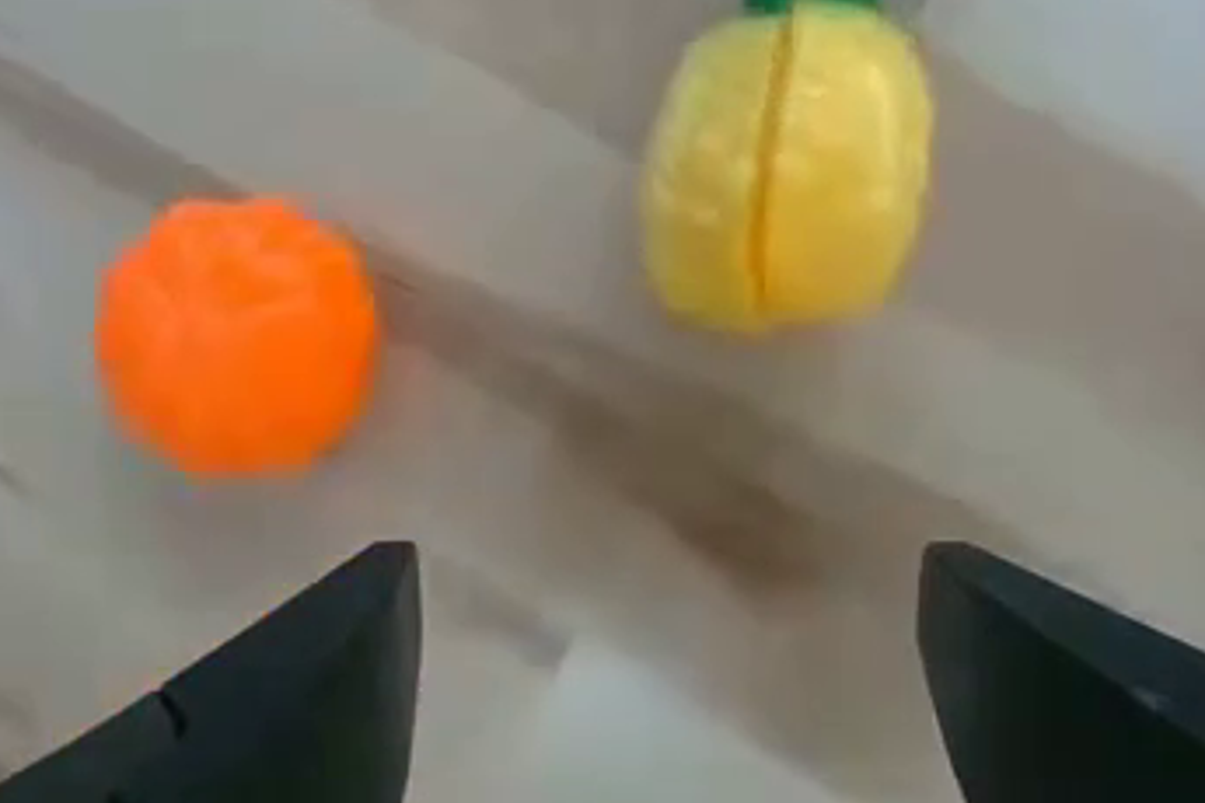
Question: If I crop a thin strip at a time from the left side, which of the orange toy fruit @ (x=235, y=329) or the small yellow toy pineapple @ (x=787, y=162) stays in the picture longer?
Answer: the small yellow toy pineapple

Question: If paint floods the photo upward from the bottom, does the small yellow toy pineapple @ (x=787, y=162) stay clear of it longer than the orange toy fruit @ (x=235, y=329)?
Answer: yes

Question: Horizontally speaking, is the small yellow toy pineapple @ (x=787, y=162) between the orange toy fruit @ (x=235, y=329) and the left edge of the image?
Answer: no

Question: Treating the image as a 2D array with row 0 at the bottom, is the small yellow toy pineapple @ (x=787, y=162) in a lower-numbered row than the orange toy fruit @ (x=235, y=329)?
Answer: no

